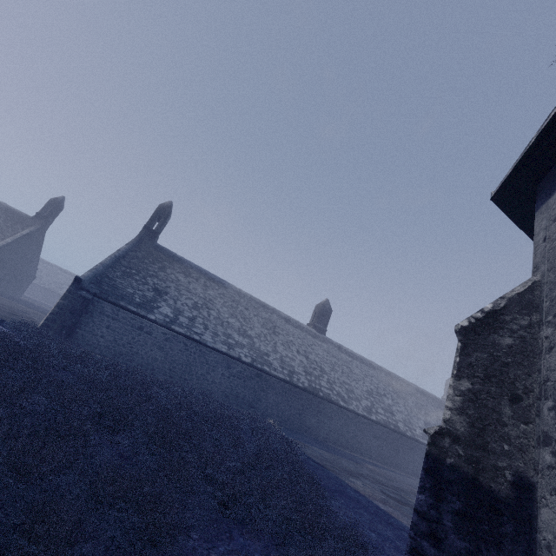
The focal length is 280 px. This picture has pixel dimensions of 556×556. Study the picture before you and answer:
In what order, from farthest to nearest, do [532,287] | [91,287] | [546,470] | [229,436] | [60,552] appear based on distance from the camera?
[91,287] → [229,436] → [532,287] → [546,470] → [60,552]

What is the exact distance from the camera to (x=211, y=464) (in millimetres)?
4984

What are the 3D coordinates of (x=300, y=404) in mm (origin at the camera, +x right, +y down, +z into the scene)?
(1634, 9321, 20500)

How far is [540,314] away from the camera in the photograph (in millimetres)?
4340

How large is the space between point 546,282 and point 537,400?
6.01 ft

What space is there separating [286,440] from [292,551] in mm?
7789

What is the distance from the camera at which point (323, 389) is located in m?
22.1

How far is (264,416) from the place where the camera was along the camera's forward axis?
755 inches

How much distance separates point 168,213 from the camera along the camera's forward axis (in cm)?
2433

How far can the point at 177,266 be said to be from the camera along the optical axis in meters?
23.3

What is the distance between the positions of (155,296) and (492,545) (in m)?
18.9

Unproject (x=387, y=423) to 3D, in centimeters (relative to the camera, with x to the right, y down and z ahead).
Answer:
(932, 1244, 2377)

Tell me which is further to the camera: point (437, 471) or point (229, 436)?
point (229, 436)

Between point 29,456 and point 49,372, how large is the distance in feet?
15.7

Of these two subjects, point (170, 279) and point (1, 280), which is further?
point (1, 280)

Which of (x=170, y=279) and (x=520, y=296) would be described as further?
(x=170, y=279)

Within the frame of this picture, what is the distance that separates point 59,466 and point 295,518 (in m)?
3.17

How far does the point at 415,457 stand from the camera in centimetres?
2447

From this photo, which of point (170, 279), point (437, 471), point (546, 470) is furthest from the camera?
point (170, 279)

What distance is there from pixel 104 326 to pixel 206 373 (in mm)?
6650

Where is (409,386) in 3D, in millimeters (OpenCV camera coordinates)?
(15934, 13094, 33656)

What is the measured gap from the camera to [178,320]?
18312mm

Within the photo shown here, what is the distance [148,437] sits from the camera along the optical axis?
16.2 ft
